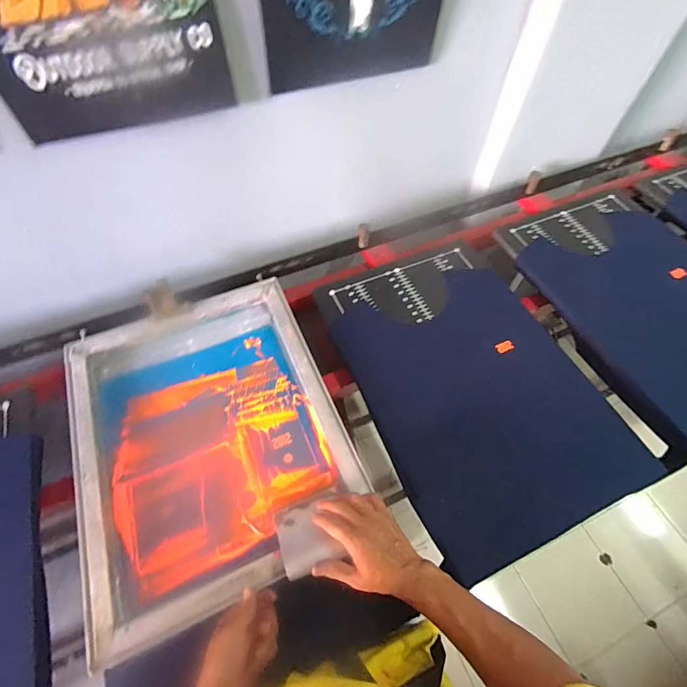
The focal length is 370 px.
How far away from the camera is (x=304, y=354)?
690 mm

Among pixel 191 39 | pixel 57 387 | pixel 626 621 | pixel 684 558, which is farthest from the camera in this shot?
pixel 684 558

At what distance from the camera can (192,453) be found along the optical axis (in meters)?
0.620

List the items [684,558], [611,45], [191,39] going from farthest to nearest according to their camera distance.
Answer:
[684,558]
[611,45]
[191,39]

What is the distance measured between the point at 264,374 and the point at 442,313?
384 millimetres

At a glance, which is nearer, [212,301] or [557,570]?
[212,301]

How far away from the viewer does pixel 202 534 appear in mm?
558

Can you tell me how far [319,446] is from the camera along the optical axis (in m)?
0.627

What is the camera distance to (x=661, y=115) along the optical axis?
1106 millimetres

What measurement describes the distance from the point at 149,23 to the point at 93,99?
0.130 metres

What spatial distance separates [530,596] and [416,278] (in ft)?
3.586

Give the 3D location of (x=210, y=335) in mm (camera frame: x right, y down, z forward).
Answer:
(-263, -15, 728)

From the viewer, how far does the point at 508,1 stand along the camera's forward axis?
0.675m

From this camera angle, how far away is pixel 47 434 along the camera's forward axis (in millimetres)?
643

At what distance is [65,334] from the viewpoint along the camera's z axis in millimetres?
710

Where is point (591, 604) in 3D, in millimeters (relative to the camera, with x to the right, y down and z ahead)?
(776, 815, 1162)

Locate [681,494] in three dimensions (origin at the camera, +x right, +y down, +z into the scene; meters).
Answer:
(1.346, 0.601, 1.485)

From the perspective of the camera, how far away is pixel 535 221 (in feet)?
2.977

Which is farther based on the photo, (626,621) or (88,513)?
(626,621)

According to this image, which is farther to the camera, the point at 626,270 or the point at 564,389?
the point at 626,270

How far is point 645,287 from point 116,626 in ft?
3.699

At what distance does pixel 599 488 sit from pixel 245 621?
56.2 cm

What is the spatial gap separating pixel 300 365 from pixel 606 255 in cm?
73.9
